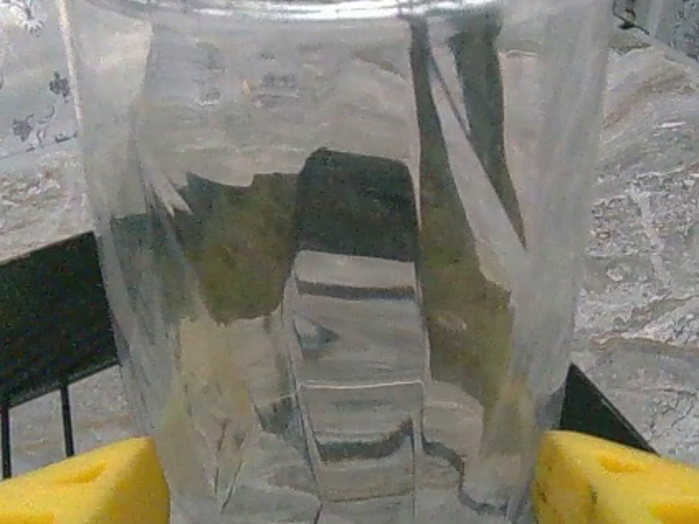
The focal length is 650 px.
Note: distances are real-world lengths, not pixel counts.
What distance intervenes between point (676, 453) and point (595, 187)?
12.2 cm

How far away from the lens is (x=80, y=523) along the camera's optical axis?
68 millimetres

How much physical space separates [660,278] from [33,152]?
0.31m

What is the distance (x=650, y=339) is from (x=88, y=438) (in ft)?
0.62

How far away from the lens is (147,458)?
0.09 meters

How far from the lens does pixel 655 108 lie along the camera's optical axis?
316mm

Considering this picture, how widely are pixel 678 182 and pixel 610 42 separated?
127 mm

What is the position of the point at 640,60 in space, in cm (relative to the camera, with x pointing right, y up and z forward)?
(16.0, 11.1, 34.7)

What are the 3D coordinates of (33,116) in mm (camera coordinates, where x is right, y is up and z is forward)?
(-173, 80, 346)

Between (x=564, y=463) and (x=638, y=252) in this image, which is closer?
(x=564, y=463)

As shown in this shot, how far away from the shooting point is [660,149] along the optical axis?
29.3 centimetres

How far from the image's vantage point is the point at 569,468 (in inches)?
3.13

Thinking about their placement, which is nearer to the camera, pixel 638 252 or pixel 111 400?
pixel 111 400

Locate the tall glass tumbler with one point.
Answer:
[341, 187]

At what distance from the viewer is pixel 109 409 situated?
0.711ft

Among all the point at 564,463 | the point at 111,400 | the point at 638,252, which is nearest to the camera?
the point at 564,463

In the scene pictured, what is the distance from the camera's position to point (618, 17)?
417mm

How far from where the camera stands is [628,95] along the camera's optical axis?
0.33 meters
